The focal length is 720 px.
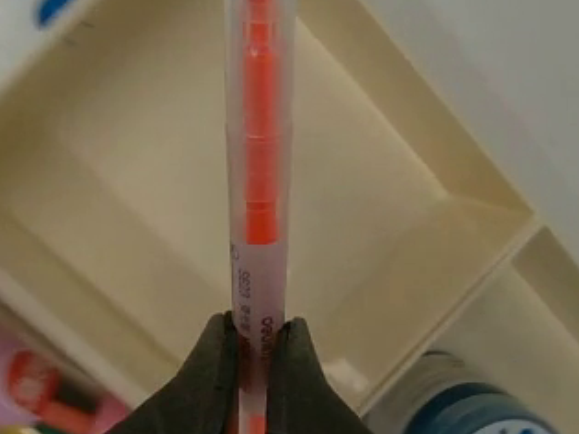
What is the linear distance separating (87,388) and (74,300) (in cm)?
3.5

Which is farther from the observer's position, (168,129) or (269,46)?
(168,129)

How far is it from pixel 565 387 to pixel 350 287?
5.26 inches

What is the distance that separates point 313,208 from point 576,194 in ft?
0.444

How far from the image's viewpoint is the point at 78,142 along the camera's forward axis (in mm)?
290

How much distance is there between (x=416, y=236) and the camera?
1.068 ft

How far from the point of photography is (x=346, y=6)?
0.253m

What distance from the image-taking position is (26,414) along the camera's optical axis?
261 millimetres

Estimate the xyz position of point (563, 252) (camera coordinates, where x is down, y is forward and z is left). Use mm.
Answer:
(14, 276, -105)

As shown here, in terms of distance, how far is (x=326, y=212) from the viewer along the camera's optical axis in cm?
32.1

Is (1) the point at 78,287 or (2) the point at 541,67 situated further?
(2) the point at 541,67

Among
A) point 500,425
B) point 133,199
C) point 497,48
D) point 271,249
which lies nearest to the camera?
point 271,249

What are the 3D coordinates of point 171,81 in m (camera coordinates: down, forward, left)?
(-0.055, 0.295, 0.048)

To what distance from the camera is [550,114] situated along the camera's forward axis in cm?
34.4

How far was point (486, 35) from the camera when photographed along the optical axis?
12.94 inches

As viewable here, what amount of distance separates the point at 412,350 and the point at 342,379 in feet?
0.110

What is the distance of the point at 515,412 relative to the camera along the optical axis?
283 millimetres

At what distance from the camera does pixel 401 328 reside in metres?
0.279

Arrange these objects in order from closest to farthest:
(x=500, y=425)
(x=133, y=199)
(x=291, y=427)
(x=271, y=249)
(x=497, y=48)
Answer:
(x=291, y=427), (x=271, y=249), (x=500, y=425), (x=133, y=199), (x=497, y=48)

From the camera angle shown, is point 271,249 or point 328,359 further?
point 328,359

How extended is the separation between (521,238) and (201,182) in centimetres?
13.0

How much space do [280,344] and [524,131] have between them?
0.828 feet

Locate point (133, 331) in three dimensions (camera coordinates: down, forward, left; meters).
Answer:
(0.049, 0.308, 0.067)
